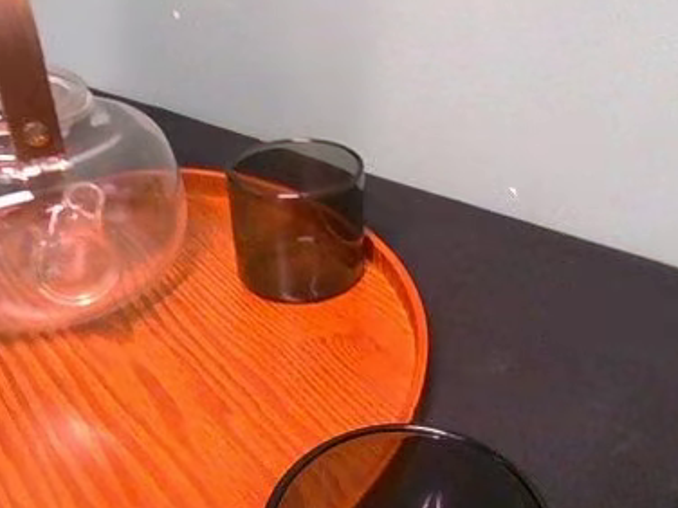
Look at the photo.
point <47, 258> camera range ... 30.7 centimeters
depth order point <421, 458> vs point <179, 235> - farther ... Point <179, 235>
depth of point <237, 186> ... 33.8 centimeters
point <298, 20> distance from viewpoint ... 50.1 centimeters
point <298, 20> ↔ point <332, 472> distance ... 38.7 centimeters
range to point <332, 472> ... 17.9 centimeters
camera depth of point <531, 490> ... 16.6 centimeters
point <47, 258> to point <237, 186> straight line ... 8.8 centimeters
